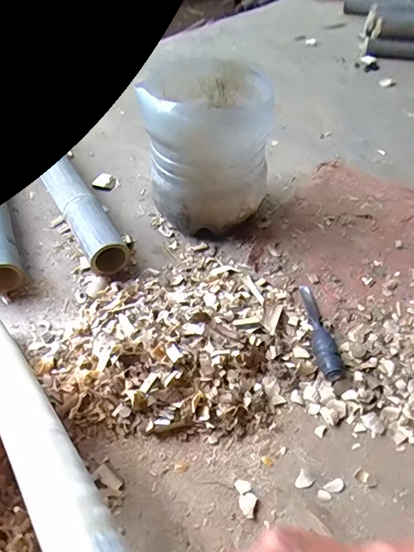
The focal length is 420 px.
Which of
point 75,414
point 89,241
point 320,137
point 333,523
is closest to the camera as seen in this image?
point 333,523

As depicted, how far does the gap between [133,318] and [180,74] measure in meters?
0.490

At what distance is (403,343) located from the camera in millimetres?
668

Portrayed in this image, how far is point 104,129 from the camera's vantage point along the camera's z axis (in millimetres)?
1160

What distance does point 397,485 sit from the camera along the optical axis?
53.4 centimetres

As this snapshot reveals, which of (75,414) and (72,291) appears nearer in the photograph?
(75,414)

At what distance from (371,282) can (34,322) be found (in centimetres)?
59.9

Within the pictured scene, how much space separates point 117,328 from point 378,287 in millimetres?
465

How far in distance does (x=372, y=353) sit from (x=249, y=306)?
0.686 feet

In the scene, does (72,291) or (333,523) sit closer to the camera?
(333,523)

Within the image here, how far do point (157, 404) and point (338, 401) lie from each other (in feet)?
0.853

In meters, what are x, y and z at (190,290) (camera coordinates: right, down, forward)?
(-0.030, 0.026, 0.753)

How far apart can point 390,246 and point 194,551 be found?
63.5 cm

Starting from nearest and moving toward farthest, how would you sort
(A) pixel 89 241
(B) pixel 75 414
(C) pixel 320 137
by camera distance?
(B) pixel 75 414 < (A) pixel 89 241 < (C) pixel 320 137

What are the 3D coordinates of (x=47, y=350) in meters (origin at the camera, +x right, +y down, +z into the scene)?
(-0.248, 0.116, 0.650)

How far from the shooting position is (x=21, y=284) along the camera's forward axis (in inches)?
29.36

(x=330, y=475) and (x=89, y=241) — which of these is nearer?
(x=330, y=475)

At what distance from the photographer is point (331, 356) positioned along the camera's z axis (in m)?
0.621

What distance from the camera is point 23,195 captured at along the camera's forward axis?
3.103 ft

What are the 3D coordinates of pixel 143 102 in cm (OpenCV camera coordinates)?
(-10.6, -29.1, 70.2)

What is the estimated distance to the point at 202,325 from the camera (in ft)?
2.125

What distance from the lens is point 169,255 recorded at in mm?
824

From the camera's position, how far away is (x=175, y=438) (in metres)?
0.578
